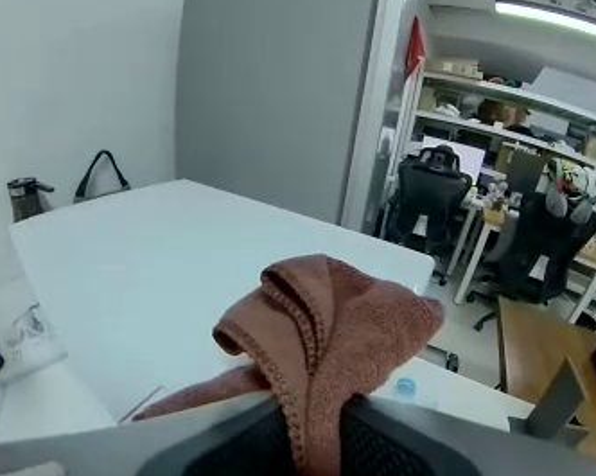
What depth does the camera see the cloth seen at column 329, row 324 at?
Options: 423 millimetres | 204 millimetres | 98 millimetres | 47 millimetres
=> 98 millimetres
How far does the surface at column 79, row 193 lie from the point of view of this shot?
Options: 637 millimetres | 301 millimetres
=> 637 millimetres
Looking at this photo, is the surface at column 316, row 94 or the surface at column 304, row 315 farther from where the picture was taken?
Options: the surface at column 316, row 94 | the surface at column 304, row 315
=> the surface at column 316, row 94
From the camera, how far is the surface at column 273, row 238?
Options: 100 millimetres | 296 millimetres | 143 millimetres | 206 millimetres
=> 296 millimetres
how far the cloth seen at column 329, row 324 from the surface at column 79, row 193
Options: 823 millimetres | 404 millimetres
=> 823 millimetres
